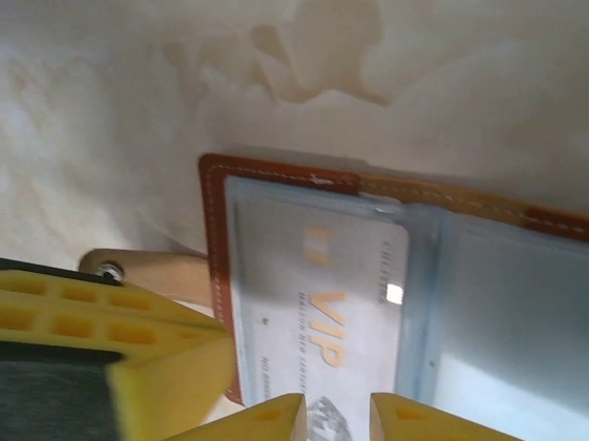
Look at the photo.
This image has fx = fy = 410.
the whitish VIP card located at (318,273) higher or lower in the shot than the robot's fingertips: higher
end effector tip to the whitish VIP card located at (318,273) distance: 42 millimeters
